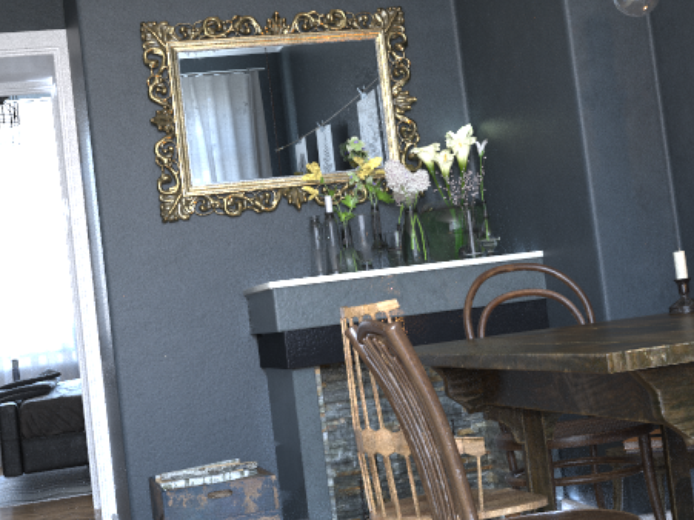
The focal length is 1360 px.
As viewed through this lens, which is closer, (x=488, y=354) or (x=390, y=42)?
(x=488, y=354)

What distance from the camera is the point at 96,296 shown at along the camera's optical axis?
6005mm

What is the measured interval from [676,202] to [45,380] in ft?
17.1

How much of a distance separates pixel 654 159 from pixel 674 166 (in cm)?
7

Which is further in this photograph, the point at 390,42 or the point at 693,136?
the point at 390,42

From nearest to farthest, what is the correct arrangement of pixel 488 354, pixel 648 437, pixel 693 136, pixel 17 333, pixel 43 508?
pixel 488 354 → pixel 648 437 → pixel 693 136 → pixel 43 508 → pixel 17 333

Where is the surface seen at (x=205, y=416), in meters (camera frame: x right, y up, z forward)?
(-0.53, -0.59, 5.19)

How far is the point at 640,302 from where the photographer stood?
14.5 feet

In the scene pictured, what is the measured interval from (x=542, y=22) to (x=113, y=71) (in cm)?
166

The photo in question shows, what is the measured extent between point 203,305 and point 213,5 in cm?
116

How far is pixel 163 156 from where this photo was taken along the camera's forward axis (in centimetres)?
518

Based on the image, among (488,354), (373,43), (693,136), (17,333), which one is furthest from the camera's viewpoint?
(17,333)

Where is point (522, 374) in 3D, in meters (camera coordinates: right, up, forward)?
(0.41, -0.27, 3.16)

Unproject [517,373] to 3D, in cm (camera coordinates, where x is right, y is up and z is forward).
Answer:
(40, -26, 319)

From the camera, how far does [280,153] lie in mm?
5294

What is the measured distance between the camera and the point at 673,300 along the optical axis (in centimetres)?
445

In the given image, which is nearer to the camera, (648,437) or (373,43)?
(648,437)

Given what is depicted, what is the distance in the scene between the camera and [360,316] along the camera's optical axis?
3034mm

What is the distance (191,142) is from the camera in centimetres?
522

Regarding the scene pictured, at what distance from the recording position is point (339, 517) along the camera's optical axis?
17.2 feet

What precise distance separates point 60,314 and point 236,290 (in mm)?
5676

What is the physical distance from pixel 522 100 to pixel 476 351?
229 cm

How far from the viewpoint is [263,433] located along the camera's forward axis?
206 inches
